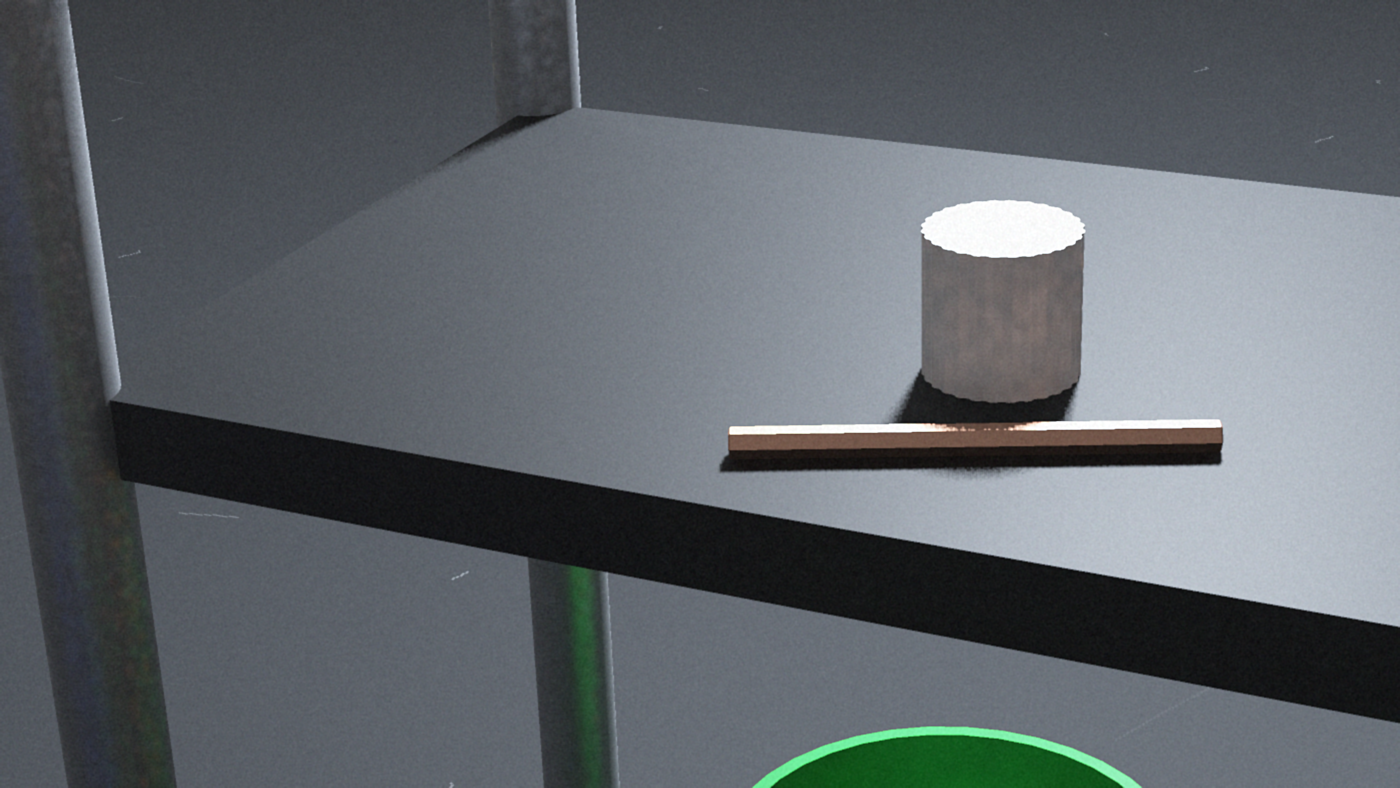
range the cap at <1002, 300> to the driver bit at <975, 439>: 26 millimeters.
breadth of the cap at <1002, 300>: 26 millimeters.
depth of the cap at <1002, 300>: 404 millimeters.
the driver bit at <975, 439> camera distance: 392 millimeters.
